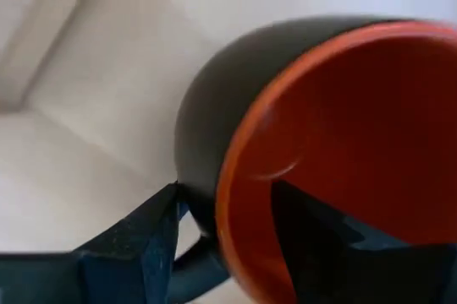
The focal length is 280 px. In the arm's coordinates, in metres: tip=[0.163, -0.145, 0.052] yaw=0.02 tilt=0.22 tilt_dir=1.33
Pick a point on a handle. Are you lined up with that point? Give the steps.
Handle: at (198, 258)
Going straight down, the gripper lands at: (224, 199)
Gap right in the image ≈ -0.011 m
Gap up in the image ≈ -0.017 m
Image right, in the arm's axes = (cos(yaw), sin(yaw)) = (cos(0.02), sin(0.02)) = (1.000, 0.020)
Image up, in the arm's axes = (-sin(yaw), cos(yaw)) = (-0.020, 1.000)
Move = gap right · image right + gap up · image up = -0.011 · (1.000, 0.020) + (-0.017) · (-0.020, 1.000) = (-0.011, -0.017) m
Target = tip + move = (0.163, -0.145) + (-0.011, -0.017) = (0.152, -0.162) m
Length of the move = √((-0.011)² + (-0.017)²) = 0.02025 m
Lined up (within 0.02 m)? 0.02025 ≥ 0.02, so no
